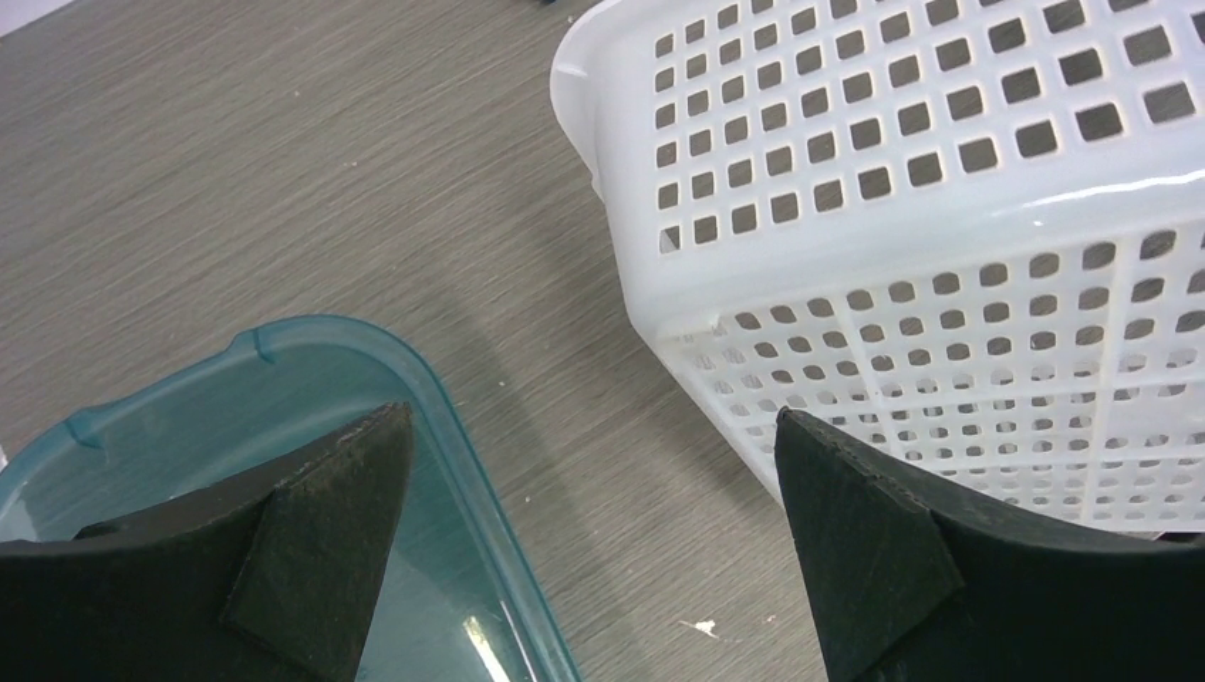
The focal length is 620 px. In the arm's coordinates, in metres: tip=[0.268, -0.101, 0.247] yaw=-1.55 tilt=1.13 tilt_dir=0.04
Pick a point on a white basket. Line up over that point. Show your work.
White basket: at (901, 176)
Spot straight below the gripper: (609, 471)
Error right in the picture ≈ 0.073 m
Error up in the picture ≈ 0.054 m
Picture right, in the arm's axes = (cos(yaw), sin(yaw)) = (cos(-1.55), sin(-1.55)) = (0.021, -1.000)
Picture up, in the arm's axes = (-sin(yaw), cos(yaw)) = (1.000, 0.021)
Move = error right × picture right + error up × picture up = 0.073 × (0.021, -1.000) + 0.054 × (1.000, 0.021) = (0.056, -0.072) m
New position = tip + move = (0.268, -0.101) + (0.056, -0.072) = (0.324, -0.173) m
Distance to move = √(0.056² + (-0.072)²) = 0.091 m
Lined up before moving (within 0.02 m)? 0.091 ≥ 0.02, so no
